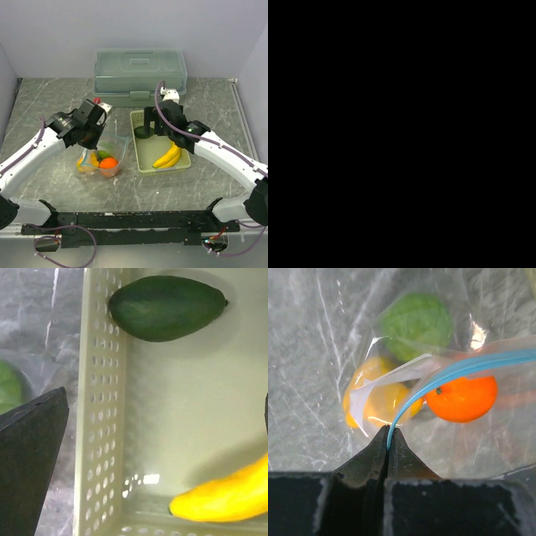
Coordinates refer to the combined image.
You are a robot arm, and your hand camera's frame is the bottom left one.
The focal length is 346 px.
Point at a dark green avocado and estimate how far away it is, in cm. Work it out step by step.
Position in the image: (166, 308)
Opposite edges: (113, 320), (222, 292)
Size in pixels = sqrt((222 - 113)**2 + (320 - 292)**2) = 113 px
Physical size ~ 9.8 cm
Distance from the camera = focal length * physical size / size in pixels = 346 * 9.8 / 113 = 30.0 cm
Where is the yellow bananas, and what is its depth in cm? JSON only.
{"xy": [250, 484], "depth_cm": 25.4}
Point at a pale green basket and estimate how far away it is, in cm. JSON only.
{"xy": [107, 373], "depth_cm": 29.8}
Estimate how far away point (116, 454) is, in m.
0.318
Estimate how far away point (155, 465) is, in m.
0.329
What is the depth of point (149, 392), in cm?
33.4
